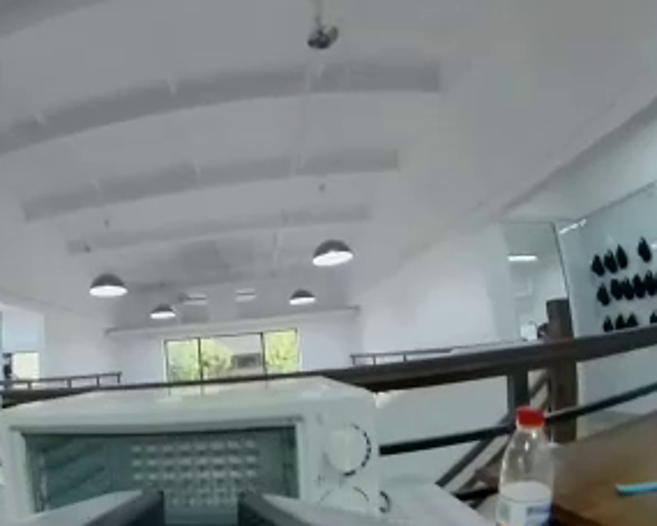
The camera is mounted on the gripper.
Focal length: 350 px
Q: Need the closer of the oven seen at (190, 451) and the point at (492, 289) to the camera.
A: oven seen at (190, 451)
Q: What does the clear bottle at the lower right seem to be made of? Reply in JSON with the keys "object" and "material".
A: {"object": "bottle", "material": "plastic"}
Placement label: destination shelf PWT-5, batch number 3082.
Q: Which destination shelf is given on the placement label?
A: Shelf PWT-5
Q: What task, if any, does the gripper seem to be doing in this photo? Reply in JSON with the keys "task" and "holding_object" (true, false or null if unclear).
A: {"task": "unclear, perhaps approaching the white countertop appliance in front of it", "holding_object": null}
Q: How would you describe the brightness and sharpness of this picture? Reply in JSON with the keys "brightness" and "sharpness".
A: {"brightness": "bright indoor light", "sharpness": "somewhat soft and low in detail"}
